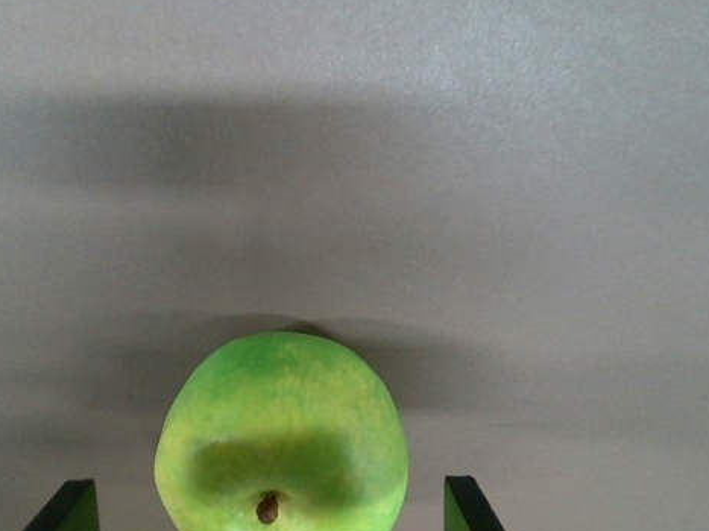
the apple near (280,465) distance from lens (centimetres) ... 16
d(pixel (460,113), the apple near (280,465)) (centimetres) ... 13
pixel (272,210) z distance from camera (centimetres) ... 21
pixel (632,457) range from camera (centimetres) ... 23
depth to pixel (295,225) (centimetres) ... 21
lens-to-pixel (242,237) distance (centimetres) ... 21
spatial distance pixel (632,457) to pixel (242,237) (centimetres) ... 17
